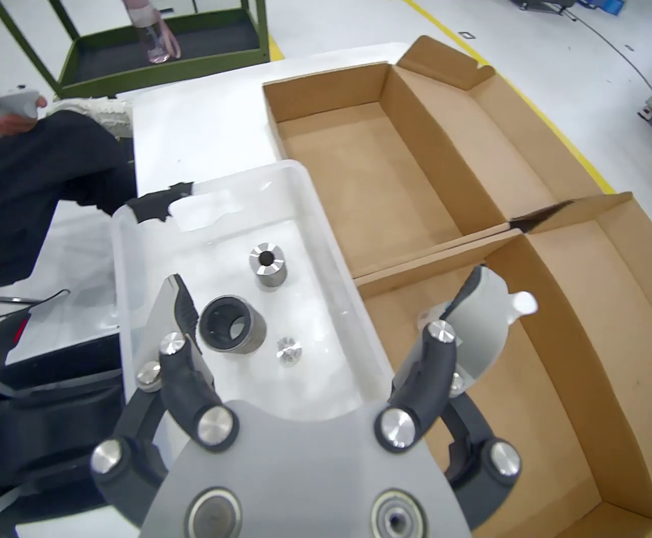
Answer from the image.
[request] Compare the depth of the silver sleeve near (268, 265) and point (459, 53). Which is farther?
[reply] point (459, 53)
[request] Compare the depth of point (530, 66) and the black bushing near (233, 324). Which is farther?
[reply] point (530, 66)
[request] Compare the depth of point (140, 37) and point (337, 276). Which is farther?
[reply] point (140, 37)
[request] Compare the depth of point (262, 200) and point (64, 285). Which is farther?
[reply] point (64, 285)
